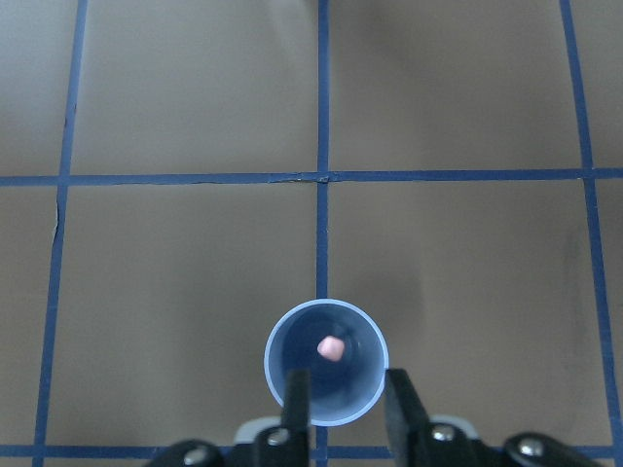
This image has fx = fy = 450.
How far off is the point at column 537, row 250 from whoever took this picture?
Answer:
Looks like 39.8 centimetres.
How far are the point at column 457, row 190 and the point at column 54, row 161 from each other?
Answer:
Looks like 37.9 centimetres.
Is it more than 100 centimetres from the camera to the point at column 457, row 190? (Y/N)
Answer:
N
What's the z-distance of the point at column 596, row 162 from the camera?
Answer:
I'd say 41.1 centimetres.
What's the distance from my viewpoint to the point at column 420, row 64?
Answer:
I'd estimate 43.4 centimetres.
